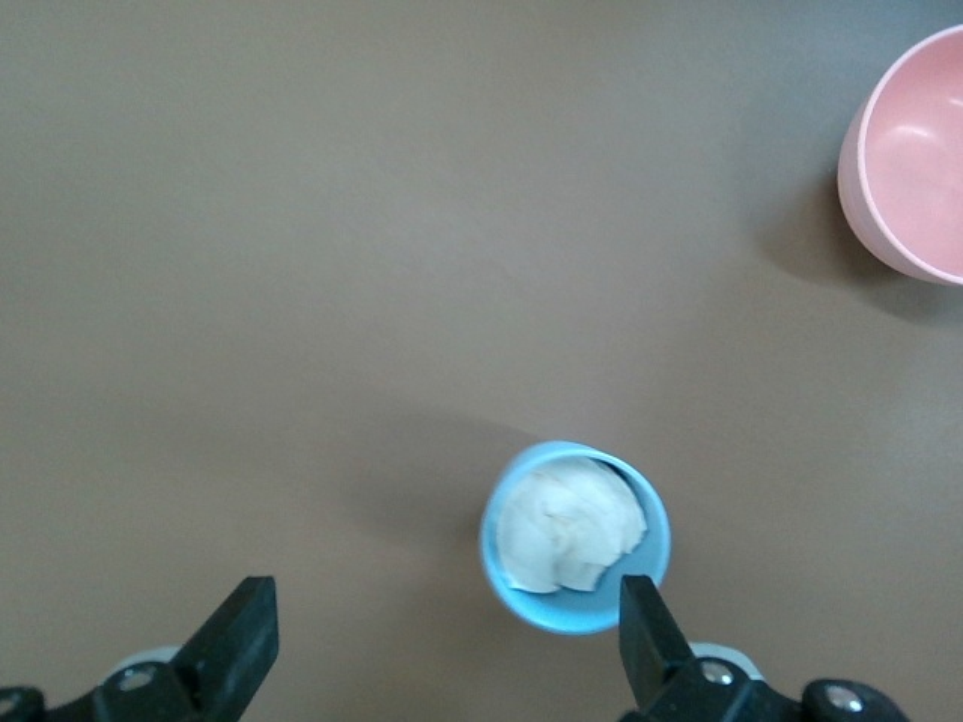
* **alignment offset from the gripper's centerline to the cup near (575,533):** 5 cm right, 3 cm down
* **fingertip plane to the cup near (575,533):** 11 cm
